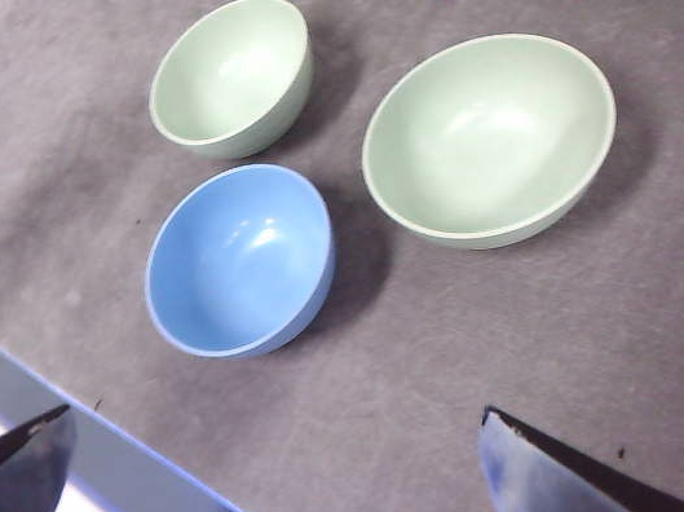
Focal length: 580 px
**how far in front of the tool tip is the top green bowl at <232, 84>, along the approach
I need it in centimetres. Reply in plain English.**
About 42cm along the axis.

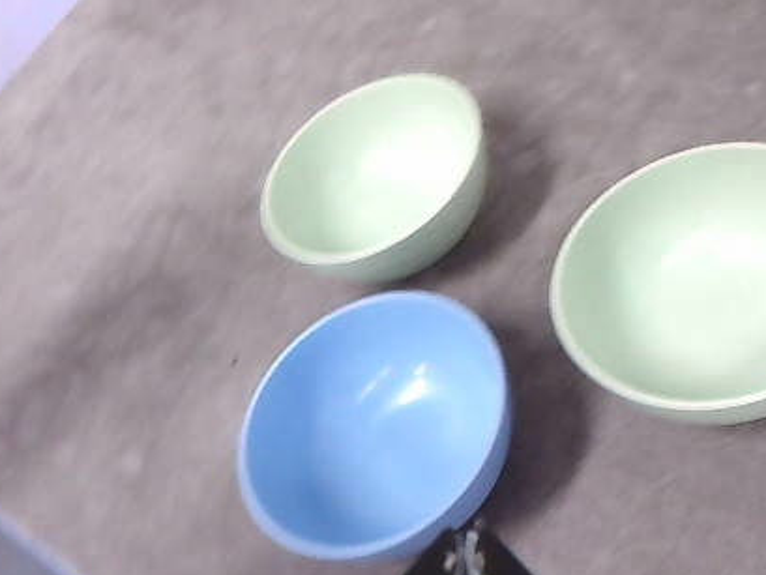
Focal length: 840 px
**how far in front of the tool tip is the blue bowl at <373, 441>, along the approach
I need it in centimetres. Reply in plain English.**
About 29cm along the axis.

